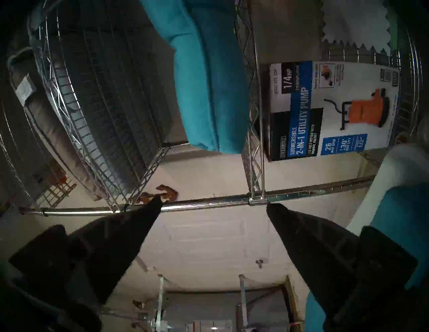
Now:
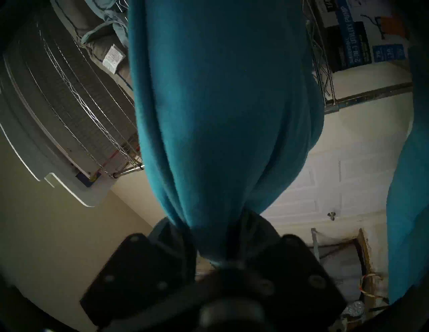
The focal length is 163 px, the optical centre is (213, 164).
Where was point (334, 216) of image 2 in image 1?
[261, 264]
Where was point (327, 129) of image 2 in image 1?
hidden
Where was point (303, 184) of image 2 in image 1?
[233, 233]
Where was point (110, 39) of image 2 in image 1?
[31, 64]
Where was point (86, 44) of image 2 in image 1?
[10, 66]
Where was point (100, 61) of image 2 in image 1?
[15, 88]
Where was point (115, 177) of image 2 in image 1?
[21, 212]
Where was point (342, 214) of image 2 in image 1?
[270, 261]
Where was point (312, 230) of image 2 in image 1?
[240, 275]
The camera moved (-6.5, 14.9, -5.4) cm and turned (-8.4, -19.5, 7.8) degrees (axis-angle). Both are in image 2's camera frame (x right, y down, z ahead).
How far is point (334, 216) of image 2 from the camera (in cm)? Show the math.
In image 1: (261, 264)
Lens distortion: too large to triangulate
Estimated depth ≈ 135.2 cm
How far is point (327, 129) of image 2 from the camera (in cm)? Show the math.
In image 1: hidden, so can't triangulate
Estimated depth ≈ 89.0 cm
